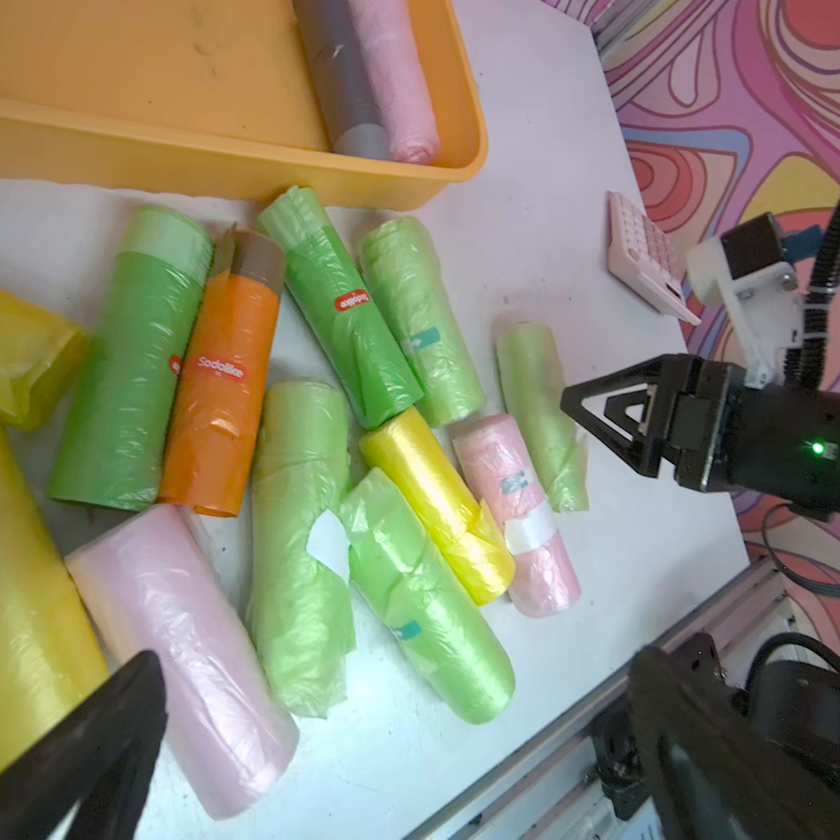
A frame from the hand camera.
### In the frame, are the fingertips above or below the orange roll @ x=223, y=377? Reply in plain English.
In the frame, the fingertips are below the orange roll @ x=223, y=377.

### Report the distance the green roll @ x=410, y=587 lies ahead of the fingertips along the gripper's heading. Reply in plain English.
5.3 inches.

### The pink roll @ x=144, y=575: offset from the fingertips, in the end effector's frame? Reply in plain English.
The fingertips will meet the pink roll @ x=144, y=575 after a gripper-frame move of 4.2 inches left, 2.4 inches down and 3.5 inches forward.

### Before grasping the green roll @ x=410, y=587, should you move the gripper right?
Yes.

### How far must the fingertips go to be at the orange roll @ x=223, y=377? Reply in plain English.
About 7.2 inches from the orange roll @ x=223, y=377.

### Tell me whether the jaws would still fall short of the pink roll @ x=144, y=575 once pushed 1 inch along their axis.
Yes.

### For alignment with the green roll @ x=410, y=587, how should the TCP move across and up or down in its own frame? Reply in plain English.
Move the gripper 0.4 inches right and 4.6 inches down.

